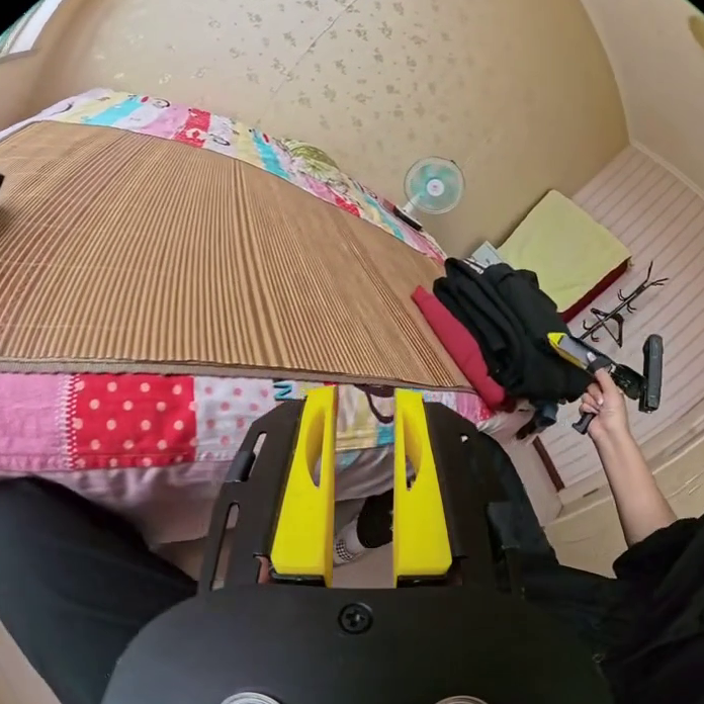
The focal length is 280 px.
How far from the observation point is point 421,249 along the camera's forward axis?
1582 millimetres

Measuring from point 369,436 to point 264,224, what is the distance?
56.0 centimetres

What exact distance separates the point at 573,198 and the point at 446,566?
407.2 centimetres

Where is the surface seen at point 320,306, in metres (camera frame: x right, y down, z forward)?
(-0.060, -0.085, 0.540)

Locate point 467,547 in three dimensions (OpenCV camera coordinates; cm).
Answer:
(2.9, 4.8, 5.6)

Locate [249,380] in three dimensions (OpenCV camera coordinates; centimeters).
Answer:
(-12.4, 3.2, 33.3)

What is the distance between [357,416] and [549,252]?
118.67 inches

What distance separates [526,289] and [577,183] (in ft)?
10.64

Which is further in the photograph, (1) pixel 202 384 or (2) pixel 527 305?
(2) pixel 527 305

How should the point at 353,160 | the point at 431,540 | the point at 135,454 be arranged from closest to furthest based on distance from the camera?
the point at 431,540 → the point at 135,454 → the point at 353,160

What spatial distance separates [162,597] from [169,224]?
0.57 metres

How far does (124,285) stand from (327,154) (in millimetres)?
1917

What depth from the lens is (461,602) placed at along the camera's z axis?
0.131 ft

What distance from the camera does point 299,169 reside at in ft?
4.50

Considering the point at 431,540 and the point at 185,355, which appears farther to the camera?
the point at 185,355

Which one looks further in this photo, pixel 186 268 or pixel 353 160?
pixel 353 160

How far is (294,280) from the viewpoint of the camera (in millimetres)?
554

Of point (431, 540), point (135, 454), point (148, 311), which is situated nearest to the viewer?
point (431, 540)

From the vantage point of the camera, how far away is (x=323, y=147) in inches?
67.05

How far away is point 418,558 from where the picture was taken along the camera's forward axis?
0.06m

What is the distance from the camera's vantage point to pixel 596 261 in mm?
2042

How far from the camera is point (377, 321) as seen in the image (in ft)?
2.17

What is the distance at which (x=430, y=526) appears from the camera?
63 millimetres
